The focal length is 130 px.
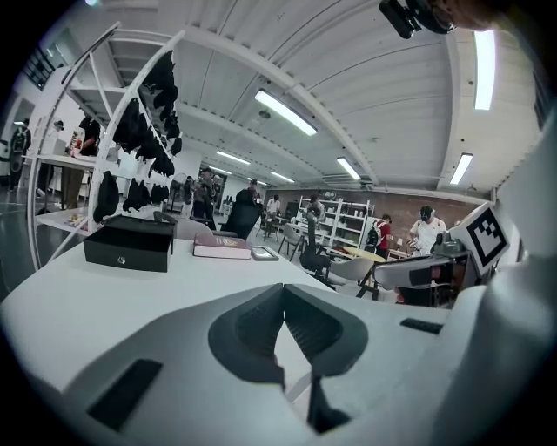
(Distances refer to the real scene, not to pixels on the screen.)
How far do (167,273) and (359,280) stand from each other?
1.479 metres

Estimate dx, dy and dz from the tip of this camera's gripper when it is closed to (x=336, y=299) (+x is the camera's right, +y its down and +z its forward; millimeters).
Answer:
(26, -5, -40)

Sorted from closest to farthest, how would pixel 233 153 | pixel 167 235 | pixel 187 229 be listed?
pixel 167 235
pixel 187 229
pixel 233 153

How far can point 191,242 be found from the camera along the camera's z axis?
0.506 metres

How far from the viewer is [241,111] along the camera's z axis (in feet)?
7.413

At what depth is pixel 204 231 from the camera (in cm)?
78.1

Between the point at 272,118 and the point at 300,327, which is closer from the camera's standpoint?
the point at 300,327

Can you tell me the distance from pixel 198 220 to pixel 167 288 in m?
1.236

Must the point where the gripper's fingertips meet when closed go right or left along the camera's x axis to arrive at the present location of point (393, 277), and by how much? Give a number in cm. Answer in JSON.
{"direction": "right", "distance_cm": 13.9}

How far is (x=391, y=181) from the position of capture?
3461 millimetres

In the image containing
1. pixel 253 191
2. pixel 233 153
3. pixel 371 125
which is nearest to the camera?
pixel 253 191

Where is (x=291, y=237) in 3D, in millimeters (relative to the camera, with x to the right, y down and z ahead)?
(218, 357, 2750)

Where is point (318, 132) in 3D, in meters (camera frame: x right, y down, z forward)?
(0.823, -1.896, 2.474)

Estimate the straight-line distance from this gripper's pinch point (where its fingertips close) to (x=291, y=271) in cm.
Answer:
41.3

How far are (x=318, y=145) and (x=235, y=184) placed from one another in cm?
303.7

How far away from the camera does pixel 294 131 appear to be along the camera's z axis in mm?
2663

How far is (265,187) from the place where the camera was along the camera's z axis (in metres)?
5.223

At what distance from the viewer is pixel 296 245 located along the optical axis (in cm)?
268.5

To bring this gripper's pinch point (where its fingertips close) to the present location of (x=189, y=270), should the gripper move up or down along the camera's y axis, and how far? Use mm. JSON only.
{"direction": "down", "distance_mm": 86}

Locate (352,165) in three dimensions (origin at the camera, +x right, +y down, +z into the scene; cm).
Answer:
(207.0, -159.5, 334.0)

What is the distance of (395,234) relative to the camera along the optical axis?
3.208 metres

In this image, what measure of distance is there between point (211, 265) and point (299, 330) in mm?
388

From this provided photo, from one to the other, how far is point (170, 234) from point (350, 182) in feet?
15.659

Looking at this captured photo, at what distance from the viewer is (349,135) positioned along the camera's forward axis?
7.426 feet

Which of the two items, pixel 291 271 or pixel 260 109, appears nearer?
pixel 291 271

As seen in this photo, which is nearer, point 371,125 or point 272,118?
point 371,125

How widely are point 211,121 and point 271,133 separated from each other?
1464 mm
